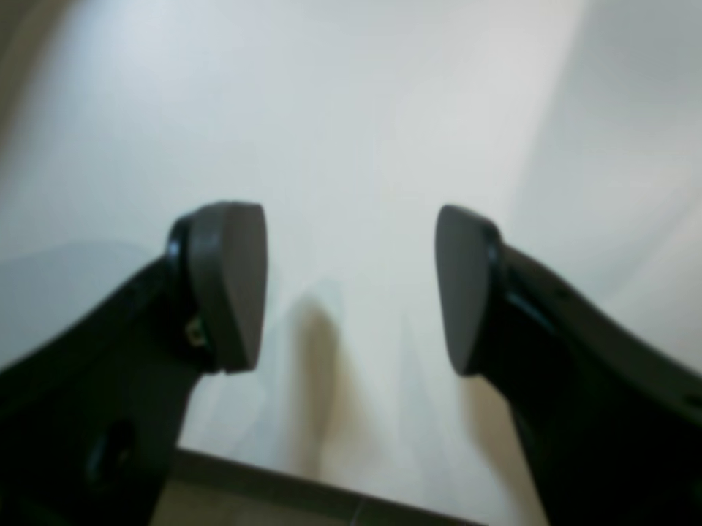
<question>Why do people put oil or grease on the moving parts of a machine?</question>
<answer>Lubrication reduces friction, so the parts move smoothly and wear out more slowly.</answer>
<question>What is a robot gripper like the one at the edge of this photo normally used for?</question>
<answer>It is normally used for grasping, holding and moving objects.</answer>
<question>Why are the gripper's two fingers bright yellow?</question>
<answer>They aren't yellow; the two fingers are black and dark grey.</answer>
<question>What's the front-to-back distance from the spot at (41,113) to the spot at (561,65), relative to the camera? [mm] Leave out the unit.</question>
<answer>31</answer>
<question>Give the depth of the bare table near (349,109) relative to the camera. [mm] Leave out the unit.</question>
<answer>151</answer>
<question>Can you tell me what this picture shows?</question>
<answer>Two dark gripper fingers are held apart over a plain, pale, empty surface with soft shadows and reflections on it, and a darker area lies beyond its edge at the bottom.</answer>
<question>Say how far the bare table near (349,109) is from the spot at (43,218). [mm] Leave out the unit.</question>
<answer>114</answer>
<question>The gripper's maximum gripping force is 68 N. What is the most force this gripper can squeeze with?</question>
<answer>It can squeeze with up to 68 N.</answer>
